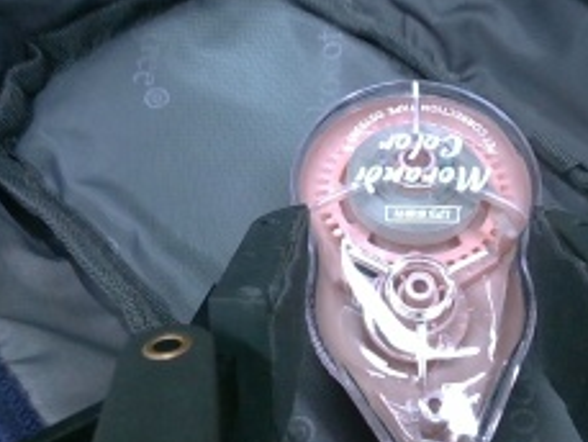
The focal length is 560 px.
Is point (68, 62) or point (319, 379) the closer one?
point (319, 379)

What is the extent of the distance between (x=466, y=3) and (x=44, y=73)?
11.1 cm

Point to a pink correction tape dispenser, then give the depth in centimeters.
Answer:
(417, 291), 8.8 centimeters

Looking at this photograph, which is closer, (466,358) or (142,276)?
(466,358)

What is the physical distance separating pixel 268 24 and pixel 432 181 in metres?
0.09

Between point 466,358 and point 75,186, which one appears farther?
point 75,186

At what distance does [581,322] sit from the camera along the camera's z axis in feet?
0.24

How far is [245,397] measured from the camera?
0.239 ft

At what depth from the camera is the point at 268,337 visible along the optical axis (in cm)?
7.0

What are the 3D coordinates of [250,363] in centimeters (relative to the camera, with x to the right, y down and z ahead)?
(-0.5, 1.8, 7.1)

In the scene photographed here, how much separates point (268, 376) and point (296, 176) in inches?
1.79

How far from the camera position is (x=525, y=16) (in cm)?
12.5

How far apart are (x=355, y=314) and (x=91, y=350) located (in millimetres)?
53

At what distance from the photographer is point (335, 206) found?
0.10m

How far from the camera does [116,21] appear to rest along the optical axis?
162mm

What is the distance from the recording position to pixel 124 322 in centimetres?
12.6

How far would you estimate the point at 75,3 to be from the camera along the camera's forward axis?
151 mm

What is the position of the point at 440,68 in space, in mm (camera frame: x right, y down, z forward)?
(38, -40, 142)
